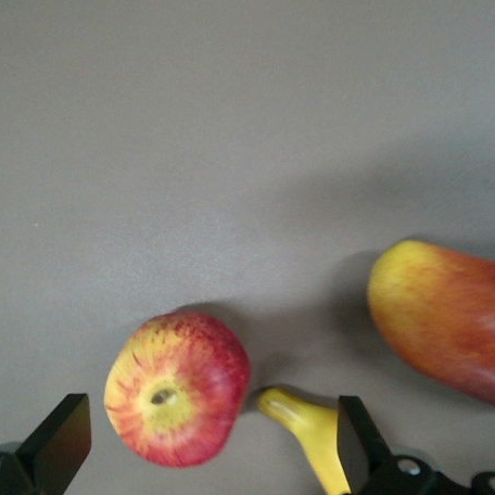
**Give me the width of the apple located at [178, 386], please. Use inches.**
roughly 2.4 in

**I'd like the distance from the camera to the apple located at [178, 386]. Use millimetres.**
roughly 191 mm

